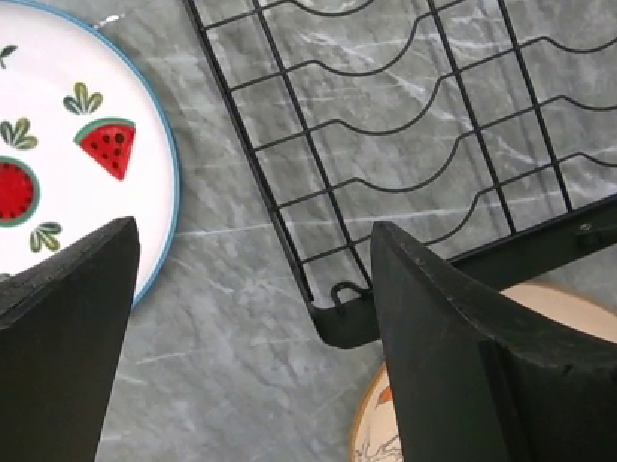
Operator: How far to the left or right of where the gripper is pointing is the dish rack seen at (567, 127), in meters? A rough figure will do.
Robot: right 0.19
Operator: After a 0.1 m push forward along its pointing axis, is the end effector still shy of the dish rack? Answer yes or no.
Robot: yes
